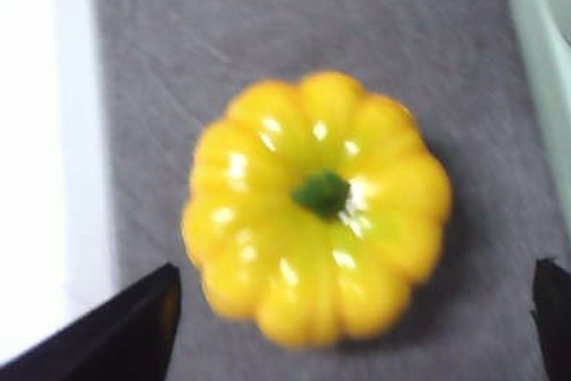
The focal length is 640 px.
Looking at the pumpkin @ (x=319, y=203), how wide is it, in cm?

Maybe 7.5 cm.

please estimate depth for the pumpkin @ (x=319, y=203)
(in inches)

That's 6.7 in.

